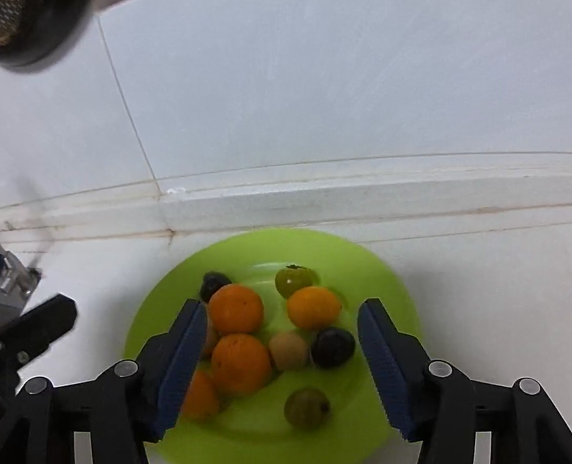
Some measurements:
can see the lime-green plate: Yes.
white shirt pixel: Not visible.
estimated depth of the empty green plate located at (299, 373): Empty green plate not found.
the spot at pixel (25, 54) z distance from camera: 20.1 cm.
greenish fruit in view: Yes.
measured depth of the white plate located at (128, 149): White plate not visible.
